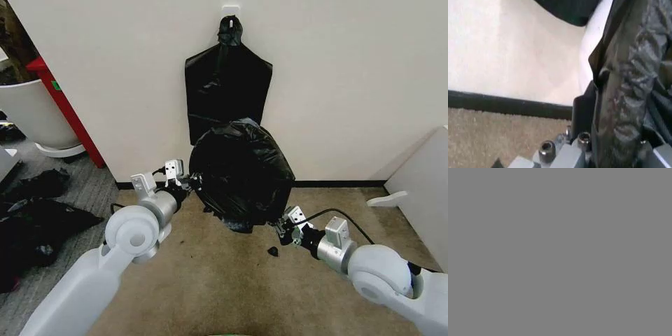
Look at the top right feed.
Looking through the camera, the surface at [457, 23] is about 392 millimetres away.
From the viewpoint of this photo, the surface at [523, 15] is 401 millimetres away.
The camera is separated from the surface at [496, 23] by 404 millimetres.
The estimated depth of the surface at [473, 16] from the camera is 388 millimetres.
The camera's distance to the surface at [592, 148] comes out to 93 millimetres.
